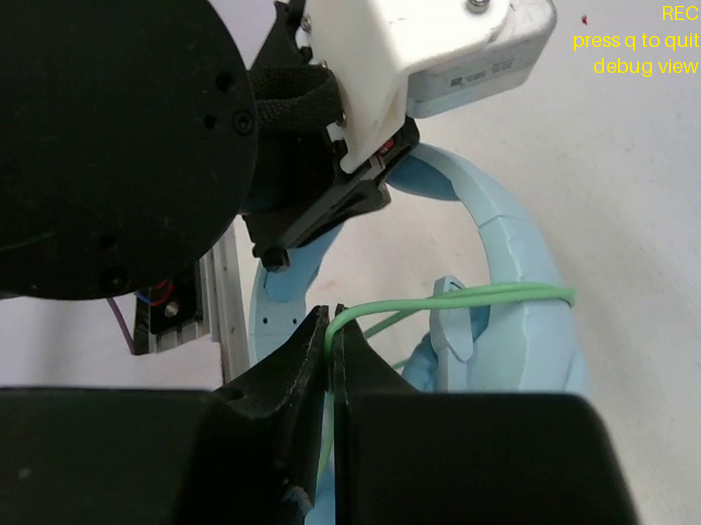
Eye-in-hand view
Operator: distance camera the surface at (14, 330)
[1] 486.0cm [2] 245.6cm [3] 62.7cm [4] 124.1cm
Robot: 3
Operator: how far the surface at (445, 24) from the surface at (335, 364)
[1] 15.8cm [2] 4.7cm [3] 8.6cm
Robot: 3
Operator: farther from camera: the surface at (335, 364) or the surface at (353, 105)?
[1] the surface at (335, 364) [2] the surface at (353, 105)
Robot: 2
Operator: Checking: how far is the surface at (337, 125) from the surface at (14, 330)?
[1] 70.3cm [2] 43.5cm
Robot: 1
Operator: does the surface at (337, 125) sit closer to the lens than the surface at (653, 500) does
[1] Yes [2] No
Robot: 1
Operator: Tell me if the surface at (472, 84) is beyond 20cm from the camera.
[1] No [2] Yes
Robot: 1
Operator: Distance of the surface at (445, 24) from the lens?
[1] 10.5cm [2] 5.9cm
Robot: 1
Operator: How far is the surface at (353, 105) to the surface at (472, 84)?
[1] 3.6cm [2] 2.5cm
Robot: 1
